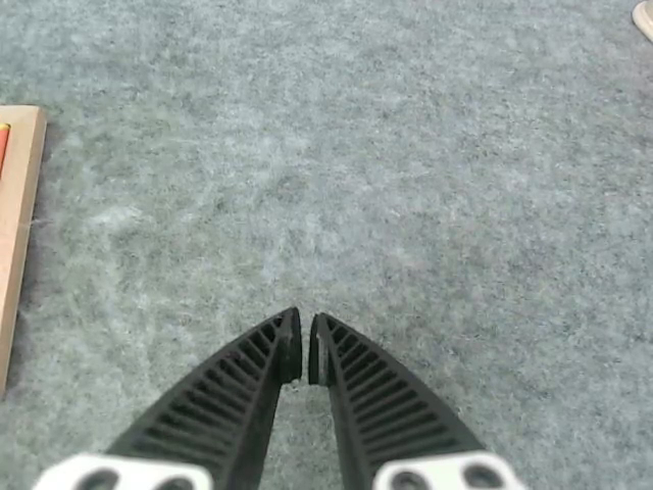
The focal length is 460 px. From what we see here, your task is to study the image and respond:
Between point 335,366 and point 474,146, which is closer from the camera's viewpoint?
point 335,366

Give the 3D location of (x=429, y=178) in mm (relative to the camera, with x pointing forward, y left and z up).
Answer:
(211, -49, 28)

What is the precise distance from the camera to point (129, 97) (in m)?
0.209

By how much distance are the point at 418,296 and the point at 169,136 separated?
4.98 inches

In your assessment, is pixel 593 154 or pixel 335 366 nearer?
pixel 335 366

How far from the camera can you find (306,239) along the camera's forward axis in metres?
0.191

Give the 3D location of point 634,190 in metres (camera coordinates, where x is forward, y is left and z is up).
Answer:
(0.221, -0.149, 0.023)

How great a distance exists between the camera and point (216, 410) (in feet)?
0.307

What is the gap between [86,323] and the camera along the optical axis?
6.55 inches

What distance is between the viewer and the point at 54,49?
21.5cm

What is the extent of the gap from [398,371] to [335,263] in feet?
0.290

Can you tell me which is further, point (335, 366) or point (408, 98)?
point (408, 98)

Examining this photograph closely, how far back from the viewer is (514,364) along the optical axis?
17.9 cm

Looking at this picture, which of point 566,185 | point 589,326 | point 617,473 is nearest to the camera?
point 617,473

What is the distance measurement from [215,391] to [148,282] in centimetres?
9.0

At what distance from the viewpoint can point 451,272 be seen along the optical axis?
0.193 m

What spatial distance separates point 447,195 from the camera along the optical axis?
0.208 m

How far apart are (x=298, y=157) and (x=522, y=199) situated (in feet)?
0.341

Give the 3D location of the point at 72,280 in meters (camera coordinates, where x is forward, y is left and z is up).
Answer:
(0.172, 0.092, -0.015)

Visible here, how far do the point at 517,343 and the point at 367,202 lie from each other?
0.272ft

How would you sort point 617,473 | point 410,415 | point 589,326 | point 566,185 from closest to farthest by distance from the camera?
1. point 410,415
2. point 617,473
3. point 589,326
4. point 566,185

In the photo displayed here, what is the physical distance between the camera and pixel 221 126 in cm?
20.9

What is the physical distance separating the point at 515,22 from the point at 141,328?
252mm
